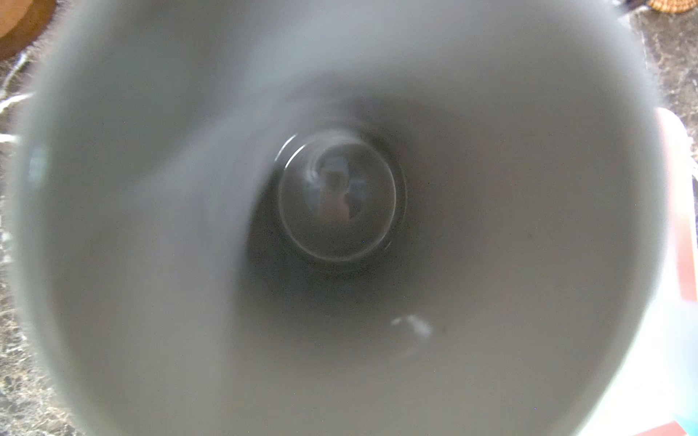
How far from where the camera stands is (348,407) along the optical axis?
0.186ft

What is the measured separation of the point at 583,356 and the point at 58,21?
0.08m

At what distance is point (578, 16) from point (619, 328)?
0.04 meters

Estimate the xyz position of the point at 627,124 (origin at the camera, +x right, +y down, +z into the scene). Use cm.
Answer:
(4.1, -1.3, 3.5)

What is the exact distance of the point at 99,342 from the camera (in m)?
0.03

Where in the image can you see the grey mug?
(340,283)

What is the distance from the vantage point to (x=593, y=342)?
37 mm

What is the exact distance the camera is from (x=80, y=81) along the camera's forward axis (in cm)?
3.0

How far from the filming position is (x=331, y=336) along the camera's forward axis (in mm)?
77

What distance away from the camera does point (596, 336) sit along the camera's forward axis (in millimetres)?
37

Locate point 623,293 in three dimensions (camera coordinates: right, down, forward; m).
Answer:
(0.039, 0.010, 0.034)

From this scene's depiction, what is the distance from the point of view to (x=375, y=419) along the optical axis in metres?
0.05

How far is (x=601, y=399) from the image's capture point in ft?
0.11

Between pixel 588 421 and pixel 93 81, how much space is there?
8.0 cm
